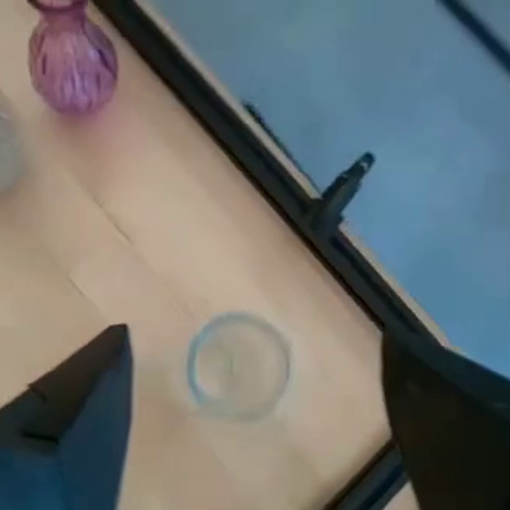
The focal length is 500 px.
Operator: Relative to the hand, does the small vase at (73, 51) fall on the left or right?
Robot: left
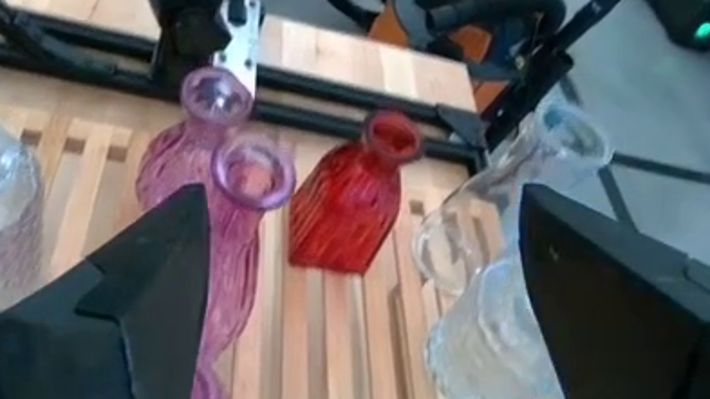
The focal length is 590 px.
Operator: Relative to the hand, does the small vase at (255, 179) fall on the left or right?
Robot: left
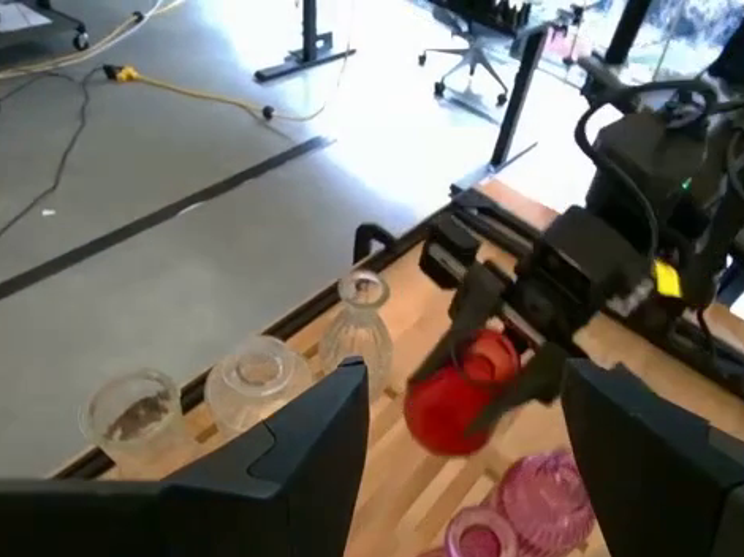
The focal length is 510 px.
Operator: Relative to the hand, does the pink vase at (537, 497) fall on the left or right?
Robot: right
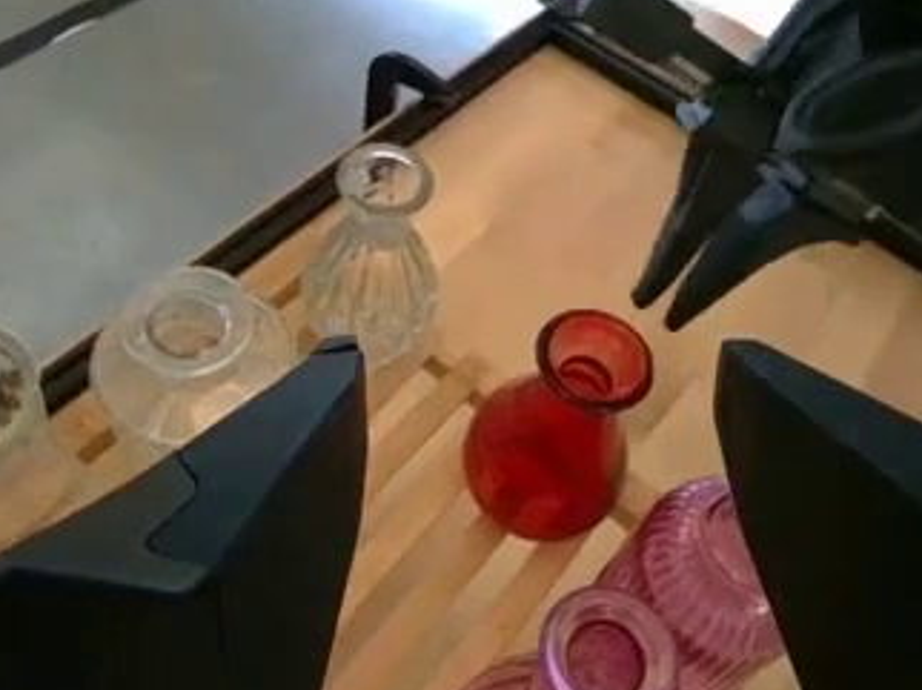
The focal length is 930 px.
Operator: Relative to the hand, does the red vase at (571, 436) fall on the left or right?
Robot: right
